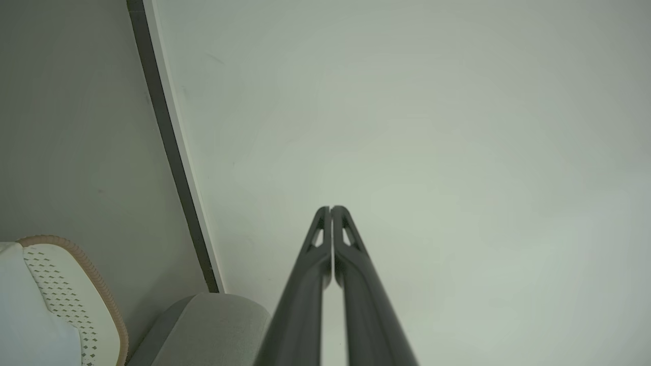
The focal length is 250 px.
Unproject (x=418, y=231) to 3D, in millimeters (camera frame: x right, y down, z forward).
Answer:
(304, 123, 819)

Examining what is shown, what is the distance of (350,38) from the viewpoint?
1.878ft

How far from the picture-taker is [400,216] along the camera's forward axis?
79.6 cm

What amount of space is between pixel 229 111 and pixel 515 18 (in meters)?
0.719

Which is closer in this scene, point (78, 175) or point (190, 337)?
point (78, 175)

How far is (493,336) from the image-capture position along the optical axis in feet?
3.503

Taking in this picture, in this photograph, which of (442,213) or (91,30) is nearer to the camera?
(91,30)

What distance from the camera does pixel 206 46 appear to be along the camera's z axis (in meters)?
0.588

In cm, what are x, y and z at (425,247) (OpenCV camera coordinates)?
(34.0, 18.2, 84.8)

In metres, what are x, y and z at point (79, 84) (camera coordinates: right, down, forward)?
(-0.485, -0.217, 0.458)

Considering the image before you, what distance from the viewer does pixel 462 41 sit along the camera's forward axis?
0.563 m

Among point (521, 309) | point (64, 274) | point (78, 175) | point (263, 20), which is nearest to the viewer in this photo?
point (64, 274)

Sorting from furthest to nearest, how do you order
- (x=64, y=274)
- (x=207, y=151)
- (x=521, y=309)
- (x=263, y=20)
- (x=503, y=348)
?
(x=503, y=348), (x=521, y=309), (x=207, y=151), (x=263, y=20), (x=64, y=274)

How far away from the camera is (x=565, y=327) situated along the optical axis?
3.366ft

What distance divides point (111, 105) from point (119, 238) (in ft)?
0.997

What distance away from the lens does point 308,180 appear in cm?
74.9

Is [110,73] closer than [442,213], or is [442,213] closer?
[110,73]

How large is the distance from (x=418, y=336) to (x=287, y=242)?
74.6 cm

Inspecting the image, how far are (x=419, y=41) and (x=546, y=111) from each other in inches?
15.08

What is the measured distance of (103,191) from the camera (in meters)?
0.525

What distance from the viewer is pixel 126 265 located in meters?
0.594

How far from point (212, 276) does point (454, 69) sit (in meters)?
1.032

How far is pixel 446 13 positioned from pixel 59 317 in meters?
0.954
